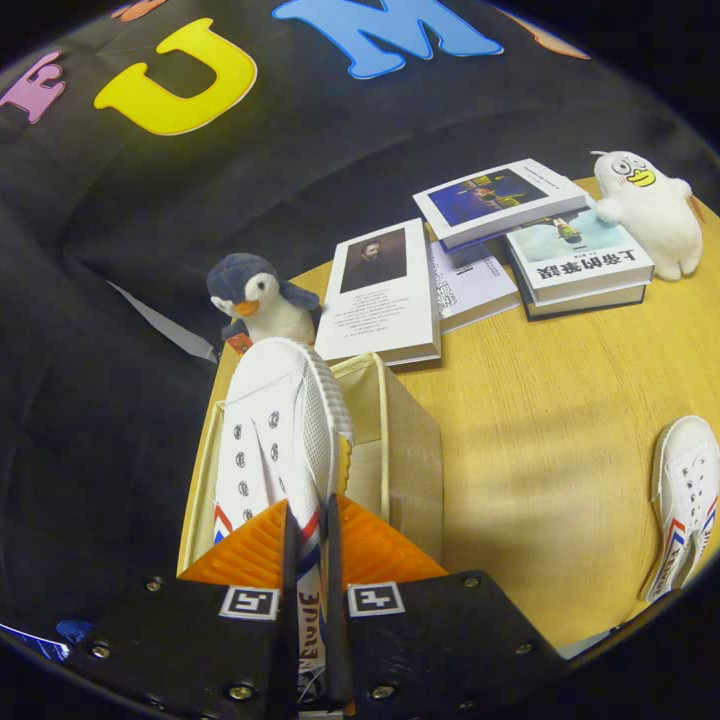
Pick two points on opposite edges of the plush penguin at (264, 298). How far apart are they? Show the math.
True size ~ 16.1 cm
Opposite edges: (210, 297), (318, 299)
Size in the image = sqrt((318 - 210)**2 + (299 - 297)**2) = 108 px
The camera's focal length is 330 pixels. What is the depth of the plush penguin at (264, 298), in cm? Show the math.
Depth = focal length * true size / size in the image = 330 * 16.1 / 108 = 49.2 cm
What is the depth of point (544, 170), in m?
0.319
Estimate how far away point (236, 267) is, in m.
0.426
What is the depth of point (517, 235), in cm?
33.8
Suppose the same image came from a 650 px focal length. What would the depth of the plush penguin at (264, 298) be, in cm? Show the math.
Depth = focal length * true size / size in the image = 650 * 16.1 / 108 = 96.9 cm
